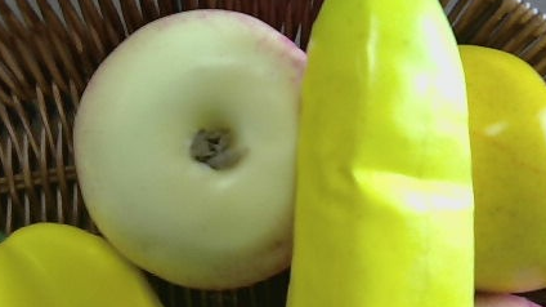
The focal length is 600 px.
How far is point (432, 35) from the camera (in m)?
0.12
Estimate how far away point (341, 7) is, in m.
0.13
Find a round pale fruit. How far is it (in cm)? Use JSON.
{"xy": [187, 118], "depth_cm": 14.9}
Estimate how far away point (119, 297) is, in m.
0.16
